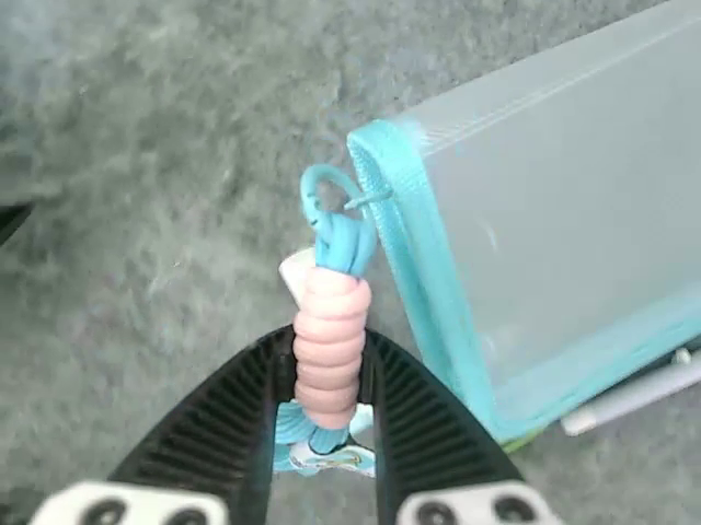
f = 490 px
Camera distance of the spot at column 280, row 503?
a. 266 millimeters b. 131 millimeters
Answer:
a
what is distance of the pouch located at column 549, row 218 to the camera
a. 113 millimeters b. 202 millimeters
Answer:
b
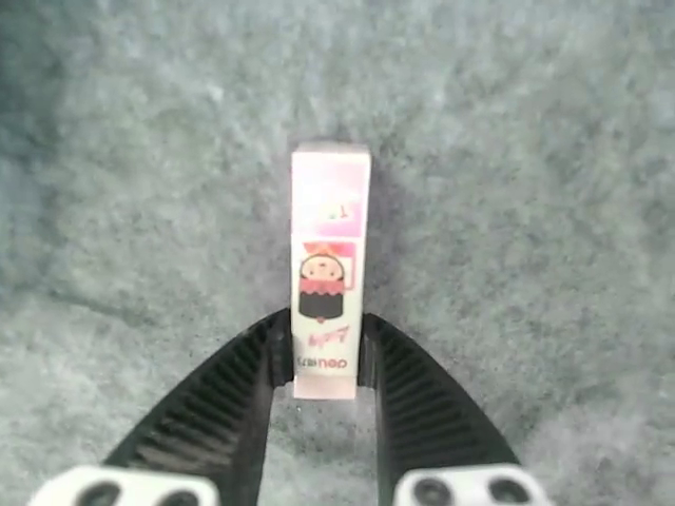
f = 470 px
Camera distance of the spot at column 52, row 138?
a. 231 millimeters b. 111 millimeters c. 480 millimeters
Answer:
b
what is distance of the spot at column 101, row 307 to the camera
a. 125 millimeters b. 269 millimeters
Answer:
a
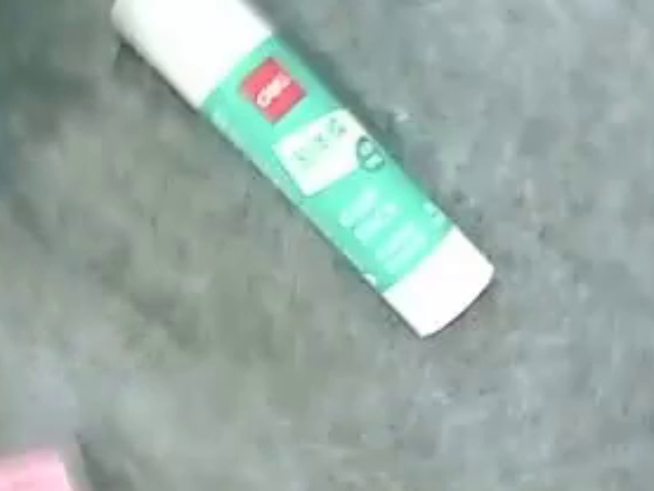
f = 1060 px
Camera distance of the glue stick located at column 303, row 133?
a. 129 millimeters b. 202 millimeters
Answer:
b
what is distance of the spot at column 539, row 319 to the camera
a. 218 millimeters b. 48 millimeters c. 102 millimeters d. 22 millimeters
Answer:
a
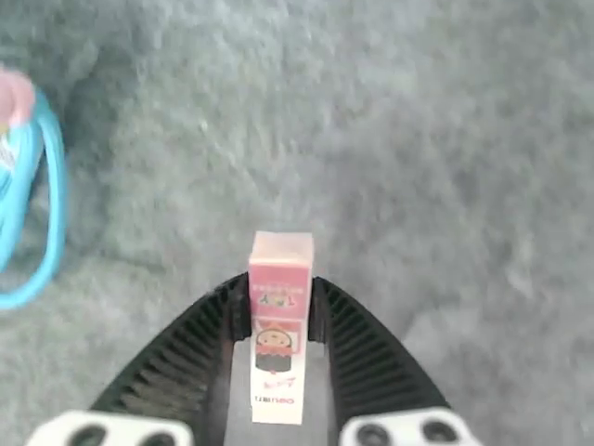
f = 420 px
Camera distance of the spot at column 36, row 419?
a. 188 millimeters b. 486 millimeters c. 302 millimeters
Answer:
a
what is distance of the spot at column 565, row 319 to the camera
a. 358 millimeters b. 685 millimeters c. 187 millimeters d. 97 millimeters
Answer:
c
